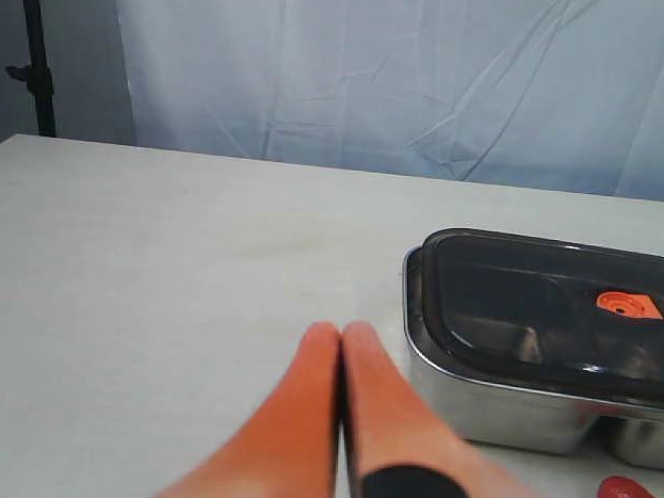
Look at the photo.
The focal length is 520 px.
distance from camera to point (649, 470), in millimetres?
I'd estimate 331 mm.
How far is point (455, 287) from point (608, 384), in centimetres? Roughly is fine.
11 cm or so.
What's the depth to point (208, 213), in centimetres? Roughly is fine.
Depth: 55 cm.
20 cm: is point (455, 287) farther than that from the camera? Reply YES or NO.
YES
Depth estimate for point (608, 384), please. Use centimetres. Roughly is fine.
Roughly 29 cm.
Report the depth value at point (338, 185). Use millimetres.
Maybe 646 mm.
